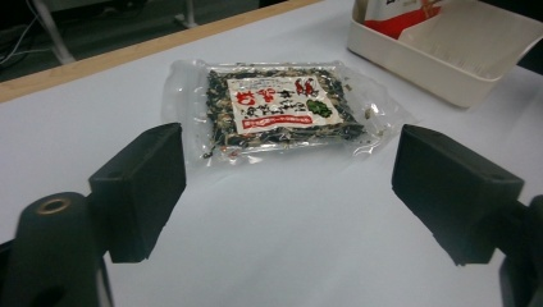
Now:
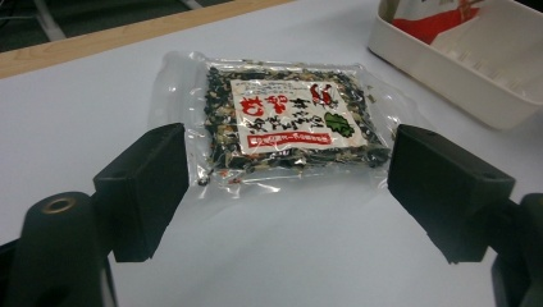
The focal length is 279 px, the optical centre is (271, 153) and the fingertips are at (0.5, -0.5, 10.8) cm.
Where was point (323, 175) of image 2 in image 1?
[306, 147]
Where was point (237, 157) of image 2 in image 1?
[234, 137]
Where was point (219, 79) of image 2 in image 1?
[218, 79]
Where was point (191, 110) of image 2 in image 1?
[195, 104]
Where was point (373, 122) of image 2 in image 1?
[350, 106]
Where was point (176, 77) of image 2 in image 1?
[182, 80]
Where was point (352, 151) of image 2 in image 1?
[330, 127]
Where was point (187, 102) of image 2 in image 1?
[192, 98]
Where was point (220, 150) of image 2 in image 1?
[220, 132]
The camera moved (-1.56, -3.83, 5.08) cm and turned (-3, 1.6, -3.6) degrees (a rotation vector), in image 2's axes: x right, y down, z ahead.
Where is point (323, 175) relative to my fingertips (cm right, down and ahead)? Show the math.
Same point in image 1: (306, 147)
Lens distortion: small
Corrected for the turn = (306, 147) rotated by (3, -1.6, 3.6) degrees = (299, 134)
Disparity in y = 134 - 175 = -41 px
Pixels from centre = 134 - 153 = -19 px
Depth = (focal length × move down - pixels from centre × move ahead) / disparity = (279 × (-3.83) - (-19) × 5.08) / (-41) = (-1068.57 - (-96.52)) / (-41) = -972.05 / (-41) = 23.7 cm
Right of the camera = (x - centre x) × depth / focal length = (323 - 271) × 23.7 / 279 = 4.4 cm
Down from the camera = (y - centre y) × depth / focal length = (175 - 153) × 23.7 / 279 = 1.9 cm
From the fingertips = (right, down, depth) - fingertips = (4.4, 1.9, 23.7) - (0.5, -0.5, 10.8) = (3.9, 2.4, 12.9) cm
Would the fingertips close on that exact spot? no
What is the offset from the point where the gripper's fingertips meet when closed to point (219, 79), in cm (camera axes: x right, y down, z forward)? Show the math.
Same point in image 1: (218, 79)
Lens distortion: small
Corrected for the turn = (218, 79) rotated by (3, -1.6, 3.6) degrees = (214, 59)
Disparity in y = 59 - 79 = -20 px
Pixels from centre = 59 - 153 = -94 px
Depth = (focal length × move down - pixels from centre × move ahead) / disparity = (279 × (-3.83) - (-94) × 5.08) / (-20) = (-1068.57 - (-477.52)) / (-20) = -591.05 / (-20) = 29.6 cm
Right of the camera = (x - centre x) × depth / focal length = (219 - 271) × 29.6 / 279 = -5.5 cm
Down from the camera = (y - centre y) × depth / focal length = (79 - 153) × 29.6 / 279 = -7.9 cm
From the fingertips = (right, down, depth) - fingertips = (-5.5, -7.9, 29.6) - (0.5, -0.5, 10.8) = (-6.0, -7.4, 18.8) cm
Would the fingertips close on that exact spot? no
